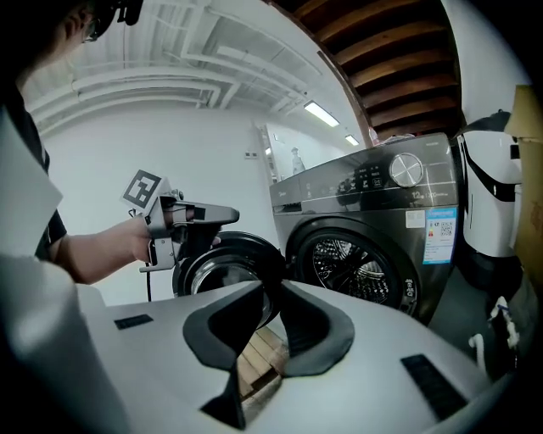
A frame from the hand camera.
Find the real distance, not the image one, between the surface at 349,141 and the surface at 338,212.
About 500.9 cm
Can you tell me which is farther away, the surface at 288,190 or the surface at 214,116?
The surface at 214,116
Is the camera more than 200 cm away from the surface at 349,141? True or false?
True
Depth to the surface at 327,202, please.
About 32.7 cm
What's the camera's distance to the surface at 293,202?
About 44.0 cm
For this image, determine the depth of the surface at 338,212.
About 30.8 cm
Is the surface at 338,164 more than 17 cm from where the picture was taken? True or false?
True
